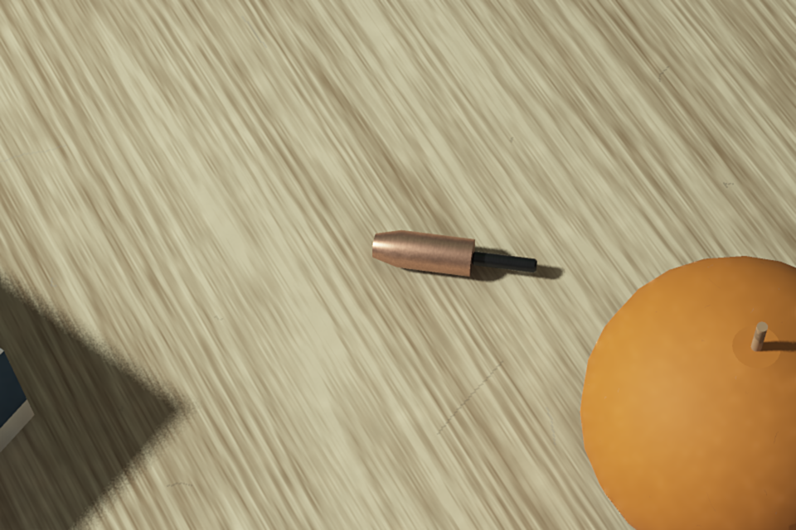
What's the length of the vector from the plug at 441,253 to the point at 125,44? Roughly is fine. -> ~12 centimeters
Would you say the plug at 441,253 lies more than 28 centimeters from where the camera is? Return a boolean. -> true
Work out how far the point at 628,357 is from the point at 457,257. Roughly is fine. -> ~9 centimeters
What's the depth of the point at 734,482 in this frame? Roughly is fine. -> ~44 centimeters
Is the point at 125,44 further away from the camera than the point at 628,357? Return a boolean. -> true
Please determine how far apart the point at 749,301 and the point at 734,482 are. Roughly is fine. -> ~4 centimeters
